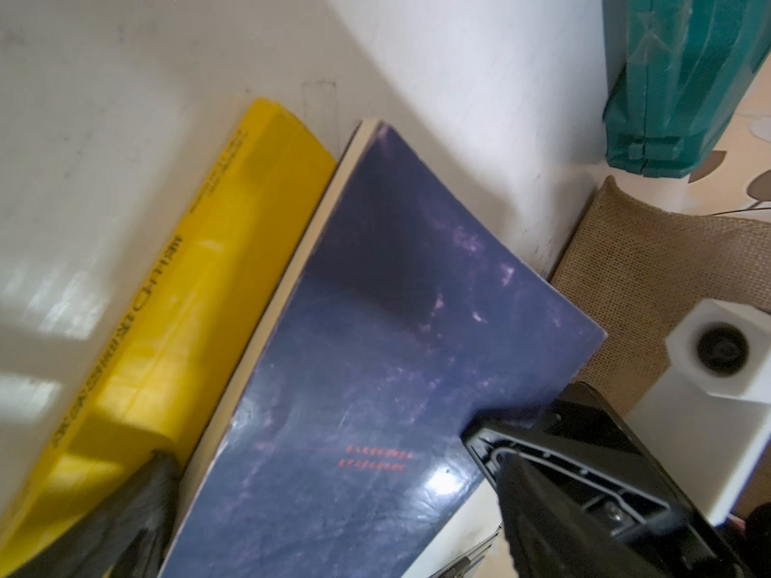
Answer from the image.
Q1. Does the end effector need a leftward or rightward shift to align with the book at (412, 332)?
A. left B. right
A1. B.

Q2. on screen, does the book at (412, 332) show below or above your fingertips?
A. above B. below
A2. A.

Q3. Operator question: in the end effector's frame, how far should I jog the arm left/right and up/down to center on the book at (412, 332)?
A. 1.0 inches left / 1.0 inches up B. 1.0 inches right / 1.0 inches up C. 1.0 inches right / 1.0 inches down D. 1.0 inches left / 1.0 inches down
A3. B.

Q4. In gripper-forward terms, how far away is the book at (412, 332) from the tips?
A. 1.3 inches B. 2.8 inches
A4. A.

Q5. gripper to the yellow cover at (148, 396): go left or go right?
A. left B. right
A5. A.

